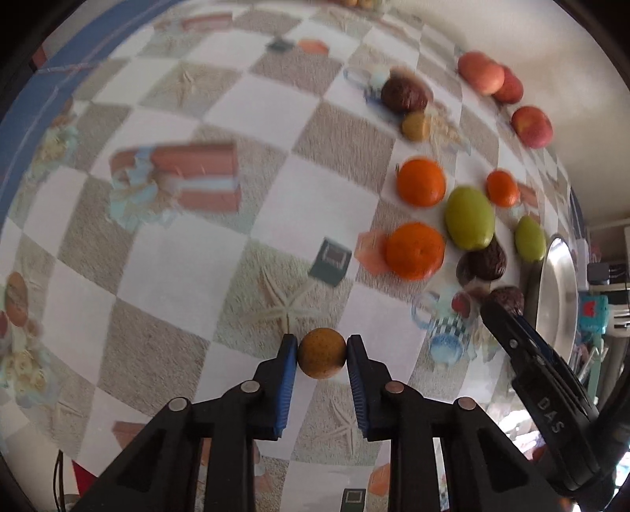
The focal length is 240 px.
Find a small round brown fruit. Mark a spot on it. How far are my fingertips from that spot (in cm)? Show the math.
Where the fingertips would meet: at (318, 340), depth ≈ 13.1 cm
Small round brown fruit: at (320, 357), depth ≈ 11.0 cm
Ahead = object depth − fingertip depth = 11.0 − 13.1 = -2.1 cm
Right of the fingertips ≈ 0.1 cm
Down from the fingertips ≈ 0.3 cm
Distance = √(ahead² + right² + down²) = √((-2.1)² + 0.1² + 0.3²) = 2.1 cm
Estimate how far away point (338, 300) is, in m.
0.14
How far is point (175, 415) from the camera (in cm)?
5.5
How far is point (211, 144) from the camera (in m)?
0.12
